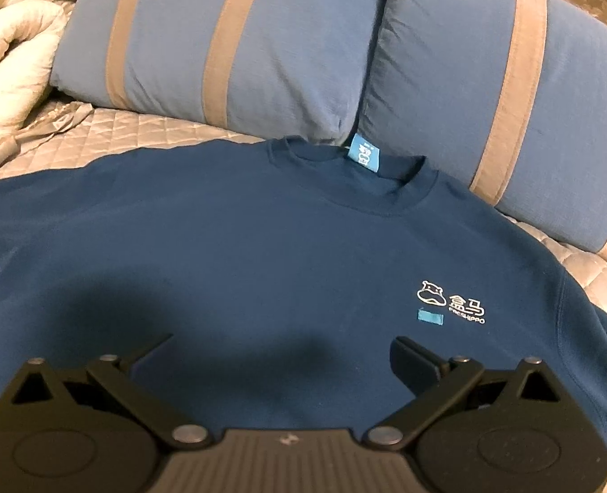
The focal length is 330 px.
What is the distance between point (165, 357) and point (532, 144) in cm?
40.5

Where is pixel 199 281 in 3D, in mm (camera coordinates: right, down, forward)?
(-71, 24, 222)

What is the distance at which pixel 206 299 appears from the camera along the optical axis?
214 millimetres

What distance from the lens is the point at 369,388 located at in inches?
7.25

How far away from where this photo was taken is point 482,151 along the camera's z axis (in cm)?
33.9

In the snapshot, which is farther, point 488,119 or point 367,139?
point 367,139

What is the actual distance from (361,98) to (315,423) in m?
0.38

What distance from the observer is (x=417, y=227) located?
311 millimetres

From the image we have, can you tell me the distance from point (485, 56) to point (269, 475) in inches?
16.50

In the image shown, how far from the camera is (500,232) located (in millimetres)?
301

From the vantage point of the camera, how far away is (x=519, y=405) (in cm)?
5.8

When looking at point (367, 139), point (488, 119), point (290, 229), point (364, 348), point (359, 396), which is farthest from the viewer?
point (367, 139)

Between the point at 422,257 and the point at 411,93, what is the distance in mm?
201

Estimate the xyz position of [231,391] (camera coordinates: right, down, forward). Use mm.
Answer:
(-39, 80, 170)

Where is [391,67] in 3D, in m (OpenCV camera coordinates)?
(0.107, -0.213, 0.351)

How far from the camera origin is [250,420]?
0.16m

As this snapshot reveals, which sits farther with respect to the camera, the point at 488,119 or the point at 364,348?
the point at 488,119

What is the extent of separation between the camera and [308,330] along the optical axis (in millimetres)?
211

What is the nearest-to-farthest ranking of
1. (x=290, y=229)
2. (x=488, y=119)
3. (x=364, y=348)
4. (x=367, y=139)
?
(x=364, y=348) < (x=290, y=229) < (x=488, y=119) < (x=367, y=139)

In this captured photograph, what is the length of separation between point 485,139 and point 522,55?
0.12m

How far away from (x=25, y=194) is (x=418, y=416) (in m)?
0.36

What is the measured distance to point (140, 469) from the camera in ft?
0.14

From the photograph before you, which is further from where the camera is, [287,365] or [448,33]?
[448,33]
